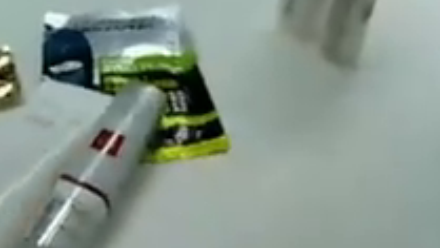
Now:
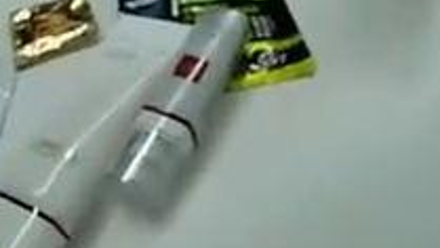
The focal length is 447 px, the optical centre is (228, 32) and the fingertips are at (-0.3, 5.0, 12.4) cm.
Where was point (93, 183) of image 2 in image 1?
[11, 246]
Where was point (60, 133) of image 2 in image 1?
out of view
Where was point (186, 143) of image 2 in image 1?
[100, 212]
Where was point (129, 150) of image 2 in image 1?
[46, 216]
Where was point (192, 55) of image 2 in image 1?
[108, 129]
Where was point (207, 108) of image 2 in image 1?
[122, 179]
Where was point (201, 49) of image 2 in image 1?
[116, 124]
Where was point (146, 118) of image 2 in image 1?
[62, 187]
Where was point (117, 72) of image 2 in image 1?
[36, 138]
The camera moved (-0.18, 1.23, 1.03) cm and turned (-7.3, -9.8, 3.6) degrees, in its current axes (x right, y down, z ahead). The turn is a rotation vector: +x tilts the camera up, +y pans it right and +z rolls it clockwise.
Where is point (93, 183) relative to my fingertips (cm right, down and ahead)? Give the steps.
Same point in image 1: (11, 246)
Lens distortion: too large to triangulate
Depth ≈ 19.7 cm
Right of the camera ≈ -6.4 cm
Down from the camera ≈ 7.2 cm
From the fingertips = (right, down, depth) - fingertips = (-6.4, 7.2, 19.7) - (-0.3, 5.0, 12.4) = (-6.1, 2.2, 7.3) cm
Is that point where the fingertips would close? no
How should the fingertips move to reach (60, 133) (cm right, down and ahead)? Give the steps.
Same point in image 1: out of view, so can't triangulate
Depth ≈ 20.8 cm
Right of the camera ≈ -8.4 cm
Down from the camera ≈ 5.0 cm
From the fingertips = (right, down, depth) - fingertips = (-8.4, 5.0, 20.8) - (-0.3, 5.0, 12.4) = (-8.1, 0.0, 8.4) cm
Is that point where the fingertips would close? no
